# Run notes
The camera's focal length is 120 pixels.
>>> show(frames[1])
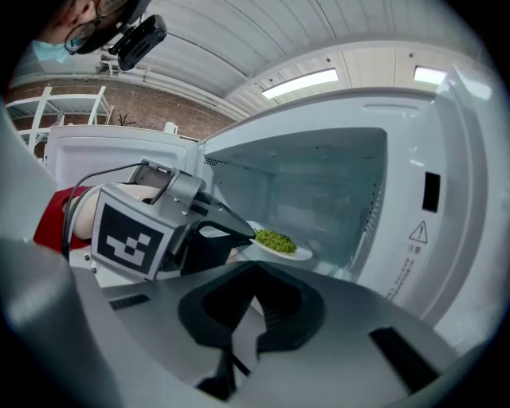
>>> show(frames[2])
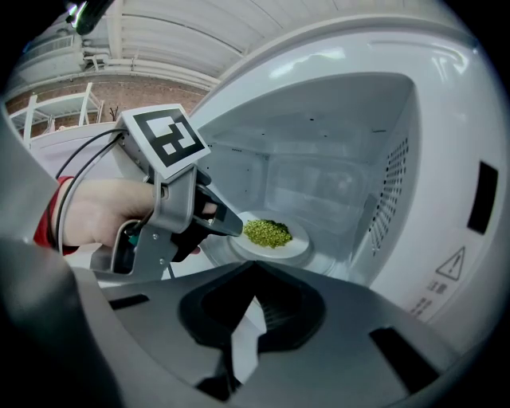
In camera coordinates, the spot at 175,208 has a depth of 0.08 meters.
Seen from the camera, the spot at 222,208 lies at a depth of 0.14 meters.
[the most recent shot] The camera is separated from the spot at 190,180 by 0.09 meters.
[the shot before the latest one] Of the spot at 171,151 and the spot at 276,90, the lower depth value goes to the spot at 171,151.
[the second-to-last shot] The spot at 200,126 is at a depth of 2.12 meters.
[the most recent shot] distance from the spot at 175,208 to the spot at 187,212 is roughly 0.01 meters
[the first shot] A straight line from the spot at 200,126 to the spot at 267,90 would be 1.51 meters long.
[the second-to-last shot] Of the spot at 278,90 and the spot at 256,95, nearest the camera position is the spot at 278,90.
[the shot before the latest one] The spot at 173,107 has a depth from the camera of 1.65 meters.
